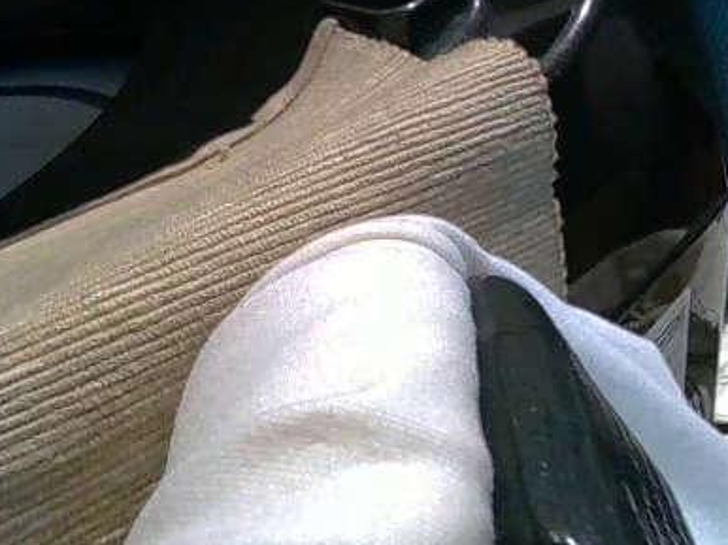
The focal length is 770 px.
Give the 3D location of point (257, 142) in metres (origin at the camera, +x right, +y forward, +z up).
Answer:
(-0.019, 0.138, 0.024)

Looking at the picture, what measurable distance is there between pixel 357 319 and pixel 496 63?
74mm

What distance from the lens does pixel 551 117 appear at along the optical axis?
12.9 cm

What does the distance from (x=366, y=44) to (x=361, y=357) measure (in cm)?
11.0

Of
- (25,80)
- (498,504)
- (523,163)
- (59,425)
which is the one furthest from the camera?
(25,80)

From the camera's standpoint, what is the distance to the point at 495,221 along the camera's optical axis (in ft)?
0.403

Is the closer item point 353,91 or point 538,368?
point 538,368

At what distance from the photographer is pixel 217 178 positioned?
4.89 inches

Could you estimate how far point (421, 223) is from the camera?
4.04 inches

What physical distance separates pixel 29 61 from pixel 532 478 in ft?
1.445

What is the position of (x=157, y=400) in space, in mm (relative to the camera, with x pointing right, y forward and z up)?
(-25, 94, -16)

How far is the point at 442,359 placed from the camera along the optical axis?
6.8 centimetres

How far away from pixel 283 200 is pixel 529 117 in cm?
4.5

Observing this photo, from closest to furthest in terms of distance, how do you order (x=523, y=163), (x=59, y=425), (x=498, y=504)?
1. (x=498, y=504)
2. (x=59, y=425)
3. (x=523, y=163)

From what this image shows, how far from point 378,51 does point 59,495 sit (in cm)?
10.5

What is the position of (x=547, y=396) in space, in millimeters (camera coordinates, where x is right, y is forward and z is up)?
(16, 66, -11)

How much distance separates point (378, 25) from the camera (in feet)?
0.531

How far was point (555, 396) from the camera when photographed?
6.6 centimetres

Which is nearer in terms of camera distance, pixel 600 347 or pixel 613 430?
pixel 613 430

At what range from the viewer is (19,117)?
1.482 feet

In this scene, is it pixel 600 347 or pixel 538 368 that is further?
pixel 600 347

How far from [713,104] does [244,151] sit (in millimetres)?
116

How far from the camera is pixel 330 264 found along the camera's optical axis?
90mm
